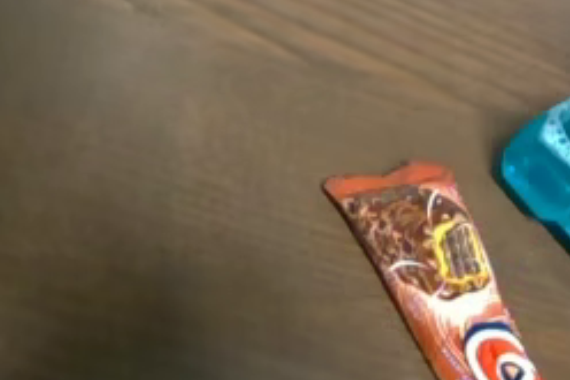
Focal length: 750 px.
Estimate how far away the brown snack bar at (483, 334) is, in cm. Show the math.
Real size: about 3.1 cm
Endpoints: (432, 365), (511, 318)
Apparent size = sqrt((511 - 432)^2 + (365 - 318)^2) = 92 px
Depth = focal length * real size / apparent size = 750 * 3.1 / 92 = 25.3 cm
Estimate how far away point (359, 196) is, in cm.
27.6
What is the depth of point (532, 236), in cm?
30.5
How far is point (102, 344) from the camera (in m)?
0.22
